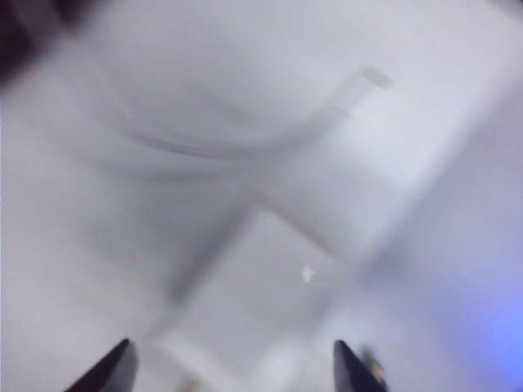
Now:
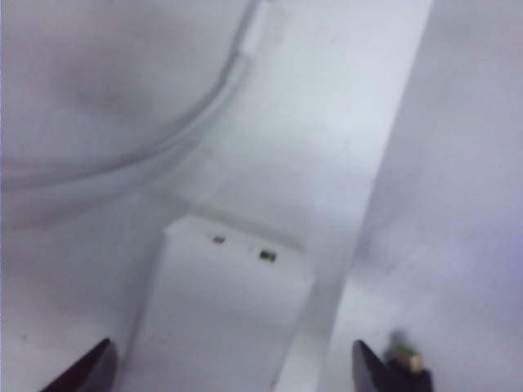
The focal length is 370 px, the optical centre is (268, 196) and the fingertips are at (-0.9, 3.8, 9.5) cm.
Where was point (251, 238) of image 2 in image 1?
[299, 230]
